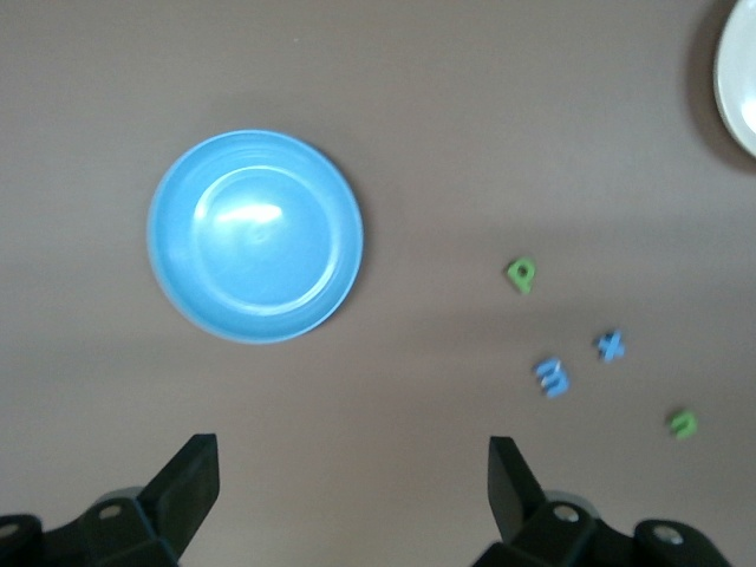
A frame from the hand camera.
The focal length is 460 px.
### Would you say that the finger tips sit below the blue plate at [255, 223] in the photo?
Yes.

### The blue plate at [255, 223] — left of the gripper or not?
yes

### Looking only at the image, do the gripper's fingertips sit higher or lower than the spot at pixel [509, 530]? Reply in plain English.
The gripper's fingertips are higher in the image.

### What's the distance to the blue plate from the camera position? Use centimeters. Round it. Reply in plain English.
Its depth is about 44 cm.

